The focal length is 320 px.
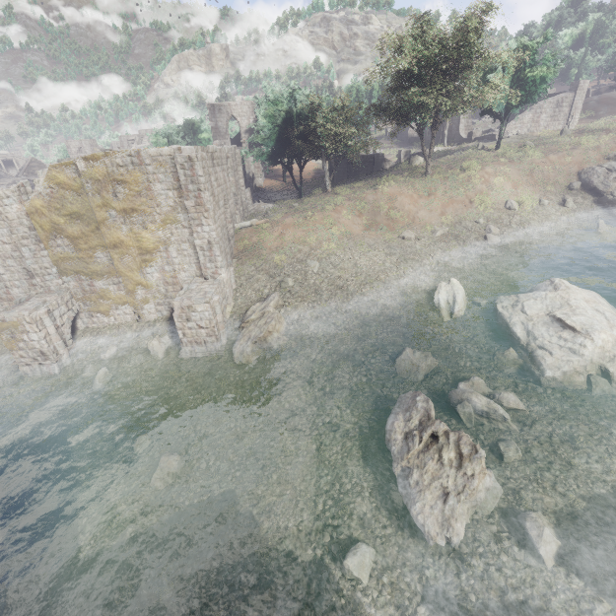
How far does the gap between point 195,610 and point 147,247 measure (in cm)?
1645

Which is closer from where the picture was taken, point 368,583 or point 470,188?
point 368,583

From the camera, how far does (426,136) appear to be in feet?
185

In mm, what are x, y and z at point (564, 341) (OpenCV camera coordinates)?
(11002, 1444, 13638)

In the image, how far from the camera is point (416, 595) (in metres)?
7.67

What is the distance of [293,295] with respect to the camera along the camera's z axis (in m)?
20.2

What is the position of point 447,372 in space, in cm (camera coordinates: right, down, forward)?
(630, 289, 1424)

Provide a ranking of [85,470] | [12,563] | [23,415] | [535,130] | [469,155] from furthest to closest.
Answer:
1. [535,130]
2. [469,155]
3. [23,415]
4. [85,470]
5. [12,563]

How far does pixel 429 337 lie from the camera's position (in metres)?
16.3

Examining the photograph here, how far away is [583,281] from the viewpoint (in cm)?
2010

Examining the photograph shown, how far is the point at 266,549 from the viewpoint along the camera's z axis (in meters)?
9.12

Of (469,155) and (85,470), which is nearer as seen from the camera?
(85,470)

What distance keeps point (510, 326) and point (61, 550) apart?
20113 millimetres

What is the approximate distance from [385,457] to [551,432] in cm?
596

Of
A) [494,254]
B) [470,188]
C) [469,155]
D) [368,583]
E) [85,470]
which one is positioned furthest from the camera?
[469,155]

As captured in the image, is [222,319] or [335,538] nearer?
[335,538]

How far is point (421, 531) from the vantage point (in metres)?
8.91

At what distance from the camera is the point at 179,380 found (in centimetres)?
1596

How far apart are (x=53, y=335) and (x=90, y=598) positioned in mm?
13359

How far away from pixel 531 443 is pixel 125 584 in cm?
1353

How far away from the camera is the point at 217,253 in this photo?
1836 cm

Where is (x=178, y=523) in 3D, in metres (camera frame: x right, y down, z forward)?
(-4.23, 7.06, 10.22)

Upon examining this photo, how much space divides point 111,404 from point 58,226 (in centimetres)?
1022
